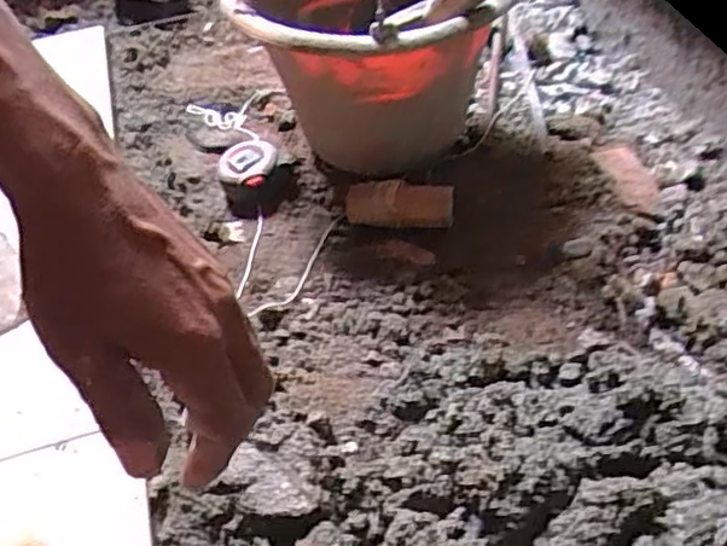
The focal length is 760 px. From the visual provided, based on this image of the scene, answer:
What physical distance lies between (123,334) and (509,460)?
0.198 meters

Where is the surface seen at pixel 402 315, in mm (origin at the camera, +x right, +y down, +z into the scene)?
(30, 32, 571)

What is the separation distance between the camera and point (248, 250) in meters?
0.657

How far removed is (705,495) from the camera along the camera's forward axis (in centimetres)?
35.8

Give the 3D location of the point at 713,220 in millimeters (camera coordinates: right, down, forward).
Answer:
(276, -42, 599)

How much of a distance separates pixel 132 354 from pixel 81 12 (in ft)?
2.766

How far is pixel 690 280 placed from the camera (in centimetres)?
58.1

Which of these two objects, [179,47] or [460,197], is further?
[179,47]

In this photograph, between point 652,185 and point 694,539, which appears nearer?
point 694,539

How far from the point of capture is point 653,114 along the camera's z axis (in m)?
0.699

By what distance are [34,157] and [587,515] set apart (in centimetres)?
29.0

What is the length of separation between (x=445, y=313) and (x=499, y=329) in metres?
0.042

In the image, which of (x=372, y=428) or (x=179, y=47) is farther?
(x=179, y=47)

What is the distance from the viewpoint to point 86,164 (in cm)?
29.2

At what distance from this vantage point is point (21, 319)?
56.9 centimetres

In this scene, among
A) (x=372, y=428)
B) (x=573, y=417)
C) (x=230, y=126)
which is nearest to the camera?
(x=573, y=417)

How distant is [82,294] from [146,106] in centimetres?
56.9

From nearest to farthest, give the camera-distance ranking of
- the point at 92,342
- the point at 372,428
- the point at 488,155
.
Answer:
the point at 92,342, the point at 372,428, the point at 488,155

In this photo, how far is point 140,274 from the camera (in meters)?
0.302

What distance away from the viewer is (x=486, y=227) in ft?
2.079

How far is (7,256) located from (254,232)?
0.199 m

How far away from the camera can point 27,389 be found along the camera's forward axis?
51.7 centimetres

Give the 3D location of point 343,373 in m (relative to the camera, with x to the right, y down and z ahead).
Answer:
(-0.014, 0.072, 0.544)
